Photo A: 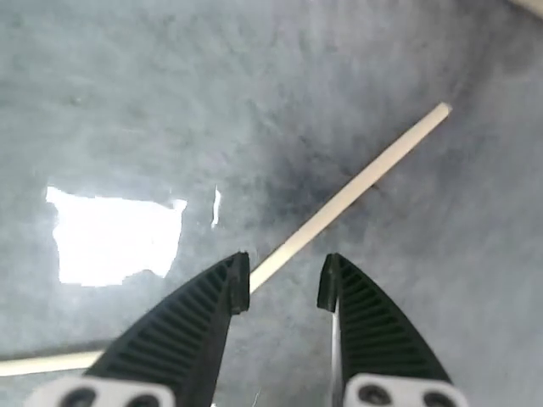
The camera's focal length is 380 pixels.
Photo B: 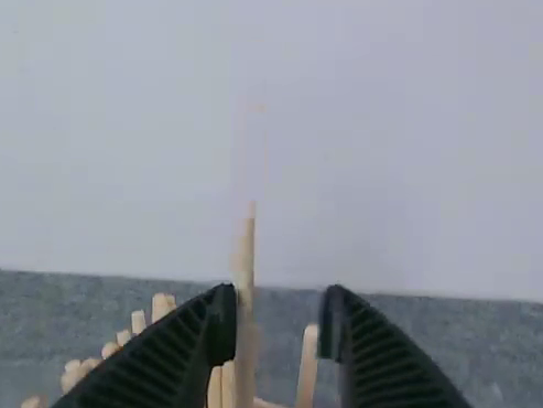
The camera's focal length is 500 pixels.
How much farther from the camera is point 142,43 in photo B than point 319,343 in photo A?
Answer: 19.9 cm
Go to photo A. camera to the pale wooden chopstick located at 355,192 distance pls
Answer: ~14.2 cm
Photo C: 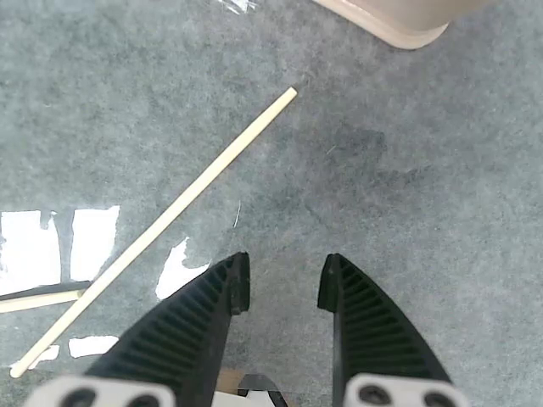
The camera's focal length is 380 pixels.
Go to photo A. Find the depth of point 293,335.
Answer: ~15.9 cm
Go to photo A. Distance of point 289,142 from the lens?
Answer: ~14.0 cm
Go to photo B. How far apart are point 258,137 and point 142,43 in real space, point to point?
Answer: ~11.0 cm
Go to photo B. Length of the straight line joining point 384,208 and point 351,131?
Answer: ~8.1 cm
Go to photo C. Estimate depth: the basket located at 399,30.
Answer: ~16.7 cm
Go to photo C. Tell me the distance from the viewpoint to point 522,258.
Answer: ~20.1 cm
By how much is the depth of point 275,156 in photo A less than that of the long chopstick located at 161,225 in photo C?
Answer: 4.4 cm
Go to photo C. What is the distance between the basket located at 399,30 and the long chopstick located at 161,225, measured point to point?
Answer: ~14.0 cm
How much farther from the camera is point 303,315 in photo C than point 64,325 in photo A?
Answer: 3.8 cm
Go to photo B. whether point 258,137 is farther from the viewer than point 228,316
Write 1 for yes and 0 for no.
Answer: 1
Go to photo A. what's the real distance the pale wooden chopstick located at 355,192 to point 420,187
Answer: ~2.4 cm
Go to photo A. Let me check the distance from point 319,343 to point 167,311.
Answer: ~8.2 cm
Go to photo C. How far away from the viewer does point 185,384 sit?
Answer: ~7.6 cm
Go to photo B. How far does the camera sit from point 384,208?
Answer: ~43.4 cm
